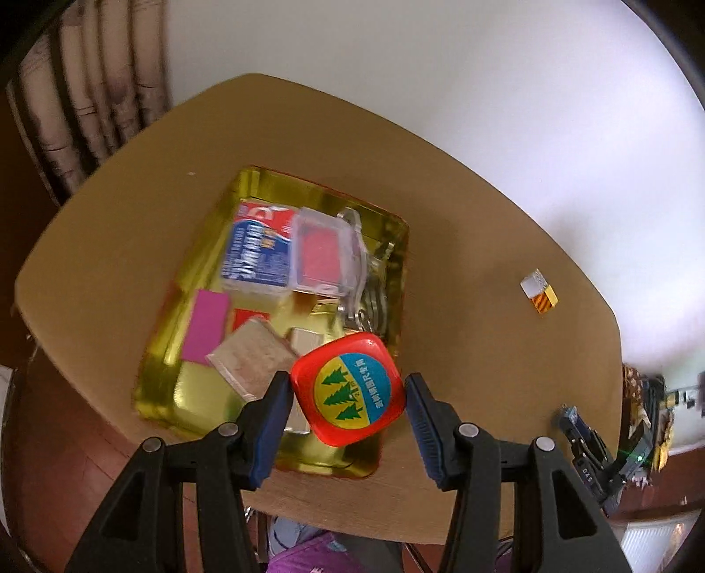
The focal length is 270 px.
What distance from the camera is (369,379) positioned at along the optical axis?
0.366ft

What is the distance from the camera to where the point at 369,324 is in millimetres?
232

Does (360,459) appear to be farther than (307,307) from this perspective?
No

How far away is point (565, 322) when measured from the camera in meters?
0.384

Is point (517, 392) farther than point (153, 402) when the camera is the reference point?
Yes

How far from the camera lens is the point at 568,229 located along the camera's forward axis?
0.432 metres

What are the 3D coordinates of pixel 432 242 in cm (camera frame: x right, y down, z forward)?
(11.0, -7.8, 33.2)

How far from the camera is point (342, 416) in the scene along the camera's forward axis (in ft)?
0.357

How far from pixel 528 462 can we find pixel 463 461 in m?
0.023

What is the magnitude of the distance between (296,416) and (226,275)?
4.83 inches

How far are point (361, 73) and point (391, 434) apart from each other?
56.0 centimetres

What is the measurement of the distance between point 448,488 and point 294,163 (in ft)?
1.182

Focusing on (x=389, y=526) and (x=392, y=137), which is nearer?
(x=389, y=526)

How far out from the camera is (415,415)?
9.7 cm

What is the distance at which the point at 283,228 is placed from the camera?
0.229 meters

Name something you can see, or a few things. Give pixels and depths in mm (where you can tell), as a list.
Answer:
- red square tape measure [348,390]: 110 mm
- clear case [324,251]
- blue-and-white pack [258,260]: 211 mm
- pale block [251,357]: 154 mm
- gold-lined box [198,397]: 194 mm
- magenta card [207,326]: 195 mm

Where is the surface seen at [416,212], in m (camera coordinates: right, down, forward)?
(0.093, -0.122, 0.343)

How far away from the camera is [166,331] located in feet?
0.592
